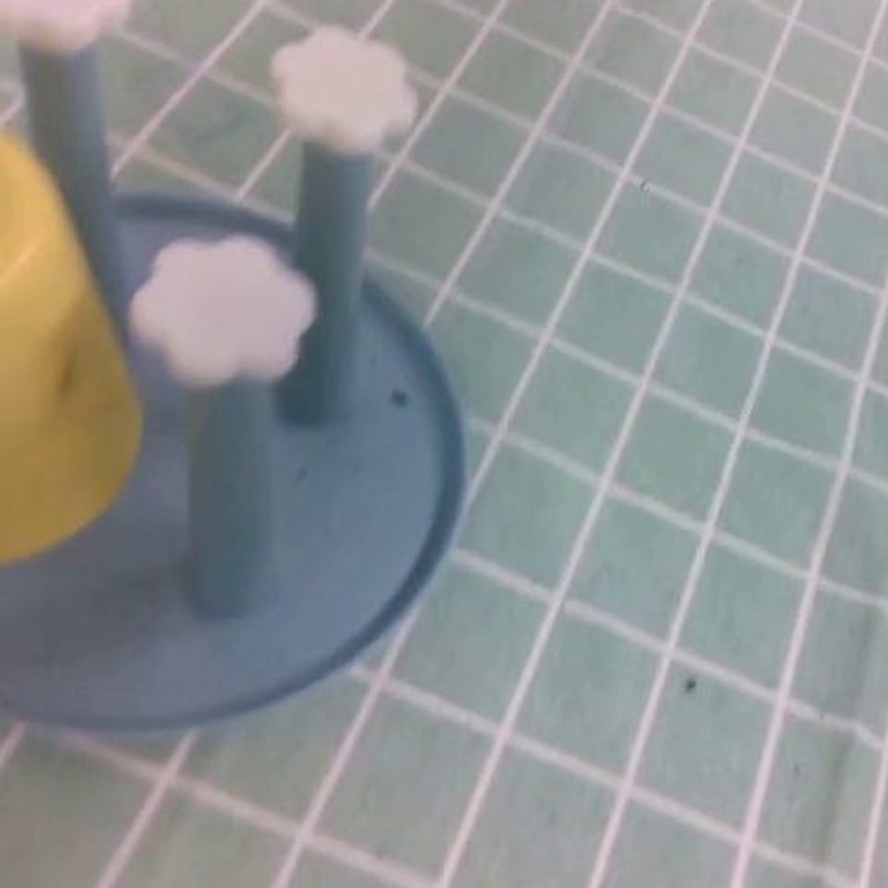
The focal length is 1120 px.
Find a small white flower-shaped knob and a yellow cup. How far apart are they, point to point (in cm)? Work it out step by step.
Small white flower-shaped knob: pixel (343, 87), depth ≈ 24.4 cm
Yellow cup: pixel (71, 420), depth ≈ 23.4 cm
Offset in the image plane ≈ 9.0 cm
Depth offset = 24.4 - 23.4 = 1.0 cm
Total distance = sqrt(offset in the image plane^2 + depth offset^2) = sqrt(9.0^2 + 1.0^2) = 9.1 cm
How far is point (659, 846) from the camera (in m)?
0.32
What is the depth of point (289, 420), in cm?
34.7
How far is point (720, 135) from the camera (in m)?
0.47
